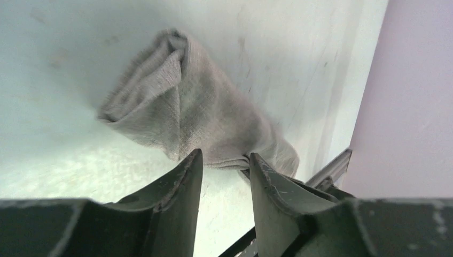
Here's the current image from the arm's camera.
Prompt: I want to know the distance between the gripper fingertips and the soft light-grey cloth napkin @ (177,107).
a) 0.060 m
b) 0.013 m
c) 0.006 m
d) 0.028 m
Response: a) 0.060 m

